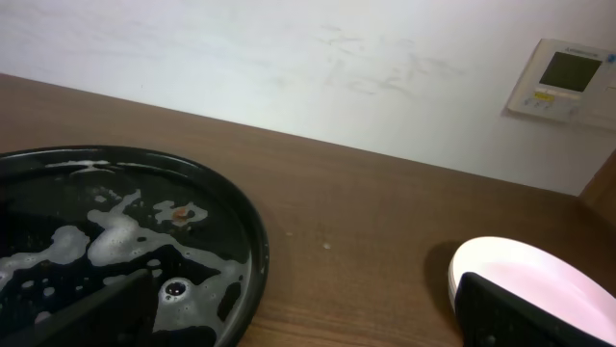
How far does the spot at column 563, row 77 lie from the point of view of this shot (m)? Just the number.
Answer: 0.533
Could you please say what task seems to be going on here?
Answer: Possibly handling or clearing dishes
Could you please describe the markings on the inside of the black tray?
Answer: It has irregular pale, shiny patches and splotches across its dark surface.
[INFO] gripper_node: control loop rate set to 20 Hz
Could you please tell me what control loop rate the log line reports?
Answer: The log line reports a control loop rate of 20 Hz.
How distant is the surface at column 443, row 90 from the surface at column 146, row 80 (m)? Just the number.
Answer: 0.555
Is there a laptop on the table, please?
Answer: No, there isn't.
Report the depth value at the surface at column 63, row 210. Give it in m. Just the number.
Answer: 0.327
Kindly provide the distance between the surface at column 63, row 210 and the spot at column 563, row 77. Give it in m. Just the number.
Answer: 0.759
